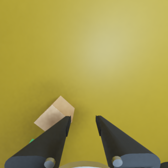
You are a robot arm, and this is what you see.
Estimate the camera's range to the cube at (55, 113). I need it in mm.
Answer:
The depth is 128 millimetres.
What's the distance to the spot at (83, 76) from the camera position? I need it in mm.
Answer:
The spot at (83, 76) sits about 173 millimetres away.
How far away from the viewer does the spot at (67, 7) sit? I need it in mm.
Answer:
Estimated at 146 millimetres.
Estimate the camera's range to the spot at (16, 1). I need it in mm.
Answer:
141 millimetres from the camera.
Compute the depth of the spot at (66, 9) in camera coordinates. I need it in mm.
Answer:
I'd estimate 147 millimetres.
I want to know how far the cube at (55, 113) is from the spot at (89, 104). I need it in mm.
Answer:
Approximately 92 millimetres.
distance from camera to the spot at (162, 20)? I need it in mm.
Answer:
Approximately 158 millimetres.
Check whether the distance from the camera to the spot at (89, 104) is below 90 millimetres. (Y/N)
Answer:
N
